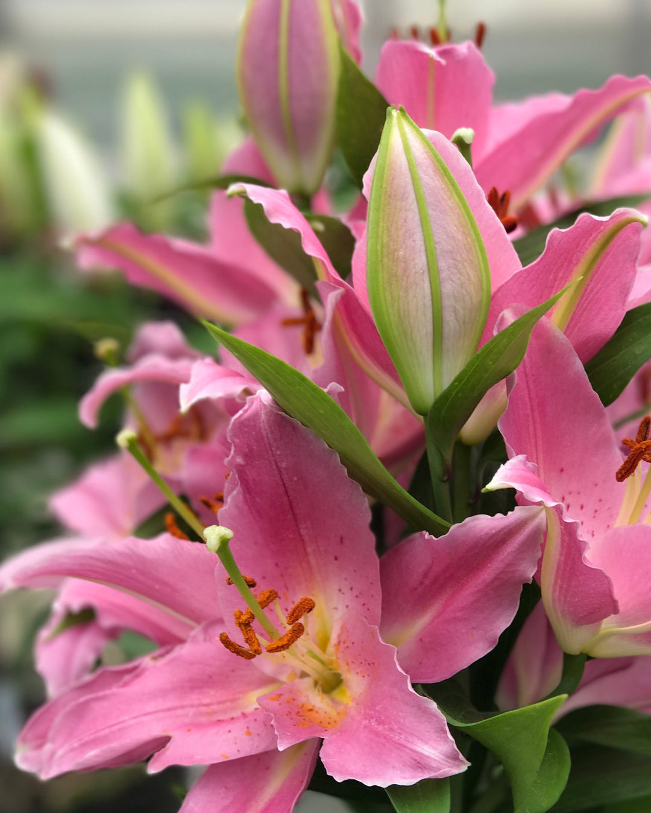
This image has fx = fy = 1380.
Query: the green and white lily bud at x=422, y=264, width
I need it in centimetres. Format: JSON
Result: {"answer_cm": 3.9}
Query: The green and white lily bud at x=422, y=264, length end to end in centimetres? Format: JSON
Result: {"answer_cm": 9.6}
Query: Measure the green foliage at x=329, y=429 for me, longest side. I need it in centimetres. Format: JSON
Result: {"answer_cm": 10.2}
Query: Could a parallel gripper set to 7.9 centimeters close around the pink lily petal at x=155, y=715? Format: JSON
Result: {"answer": true}
